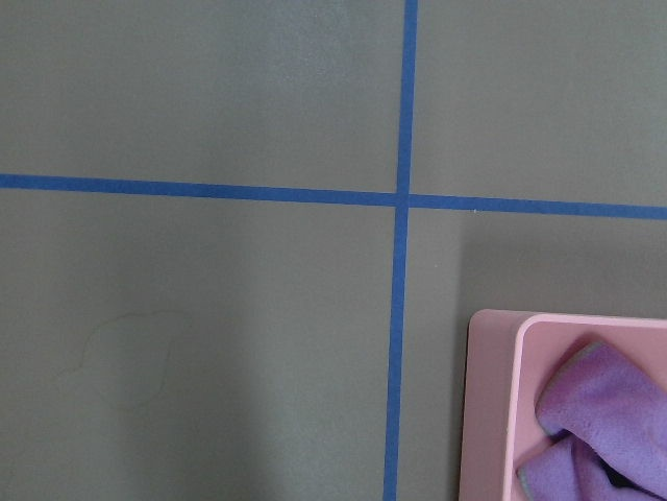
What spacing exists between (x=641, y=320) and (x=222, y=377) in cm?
27.8

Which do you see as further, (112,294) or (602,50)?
(602,50)

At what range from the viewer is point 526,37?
376mm

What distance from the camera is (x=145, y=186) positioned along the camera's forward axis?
35.5 centimetres

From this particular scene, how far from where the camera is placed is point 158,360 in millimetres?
356

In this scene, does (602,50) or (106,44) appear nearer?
(106,44)

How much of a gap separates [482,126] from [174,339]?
28.4 cm

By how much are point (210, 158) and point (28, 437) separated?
243mm

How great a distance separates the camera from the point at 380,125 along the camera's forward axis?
36.8cm

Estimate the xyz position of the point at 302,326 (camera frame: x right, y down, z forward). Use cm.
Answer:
(-2.4, 5.8, 36.3)

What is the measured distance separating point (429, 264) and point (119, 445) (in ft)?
0.876

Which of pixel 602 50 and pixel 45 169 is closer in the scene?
pixel 45 169

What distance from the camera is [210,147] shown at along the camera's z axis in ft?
1.178

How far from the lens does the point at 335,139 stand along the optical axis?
365 mm

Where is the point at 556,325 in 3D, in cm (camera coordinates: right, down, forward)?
(17.3, 5.9, 37.7)

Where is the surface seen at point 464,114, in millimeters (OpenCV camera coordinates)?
(100, -104, 372)

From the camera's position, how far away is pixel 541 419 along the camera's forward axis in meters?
0.367

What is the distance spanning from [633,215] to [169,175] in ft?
1.184

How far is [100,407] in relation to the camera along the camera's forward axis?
0.353 m

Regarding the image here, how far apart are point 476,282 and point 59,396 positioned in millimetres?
322

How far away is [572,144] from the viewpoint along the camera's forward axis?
14.89 inches
